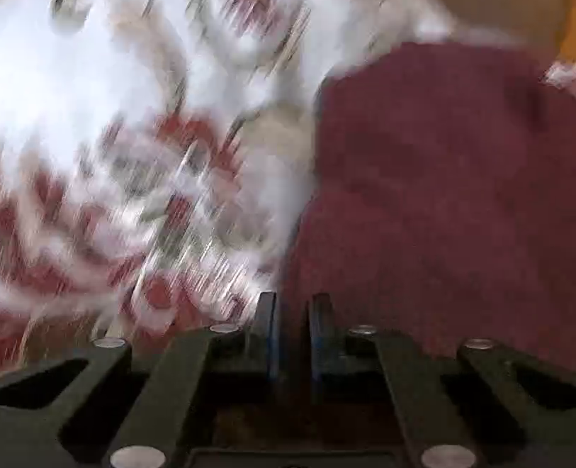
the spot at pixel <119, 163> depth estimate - 7.4 in
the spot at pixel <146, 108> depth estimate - 8.1 in
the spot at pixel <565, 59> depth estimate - 13.1 in
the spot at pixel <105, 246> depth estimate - 6.8 in
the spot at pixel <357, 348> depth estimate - 4.2 in
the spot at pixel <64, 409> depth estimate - 2.9 in
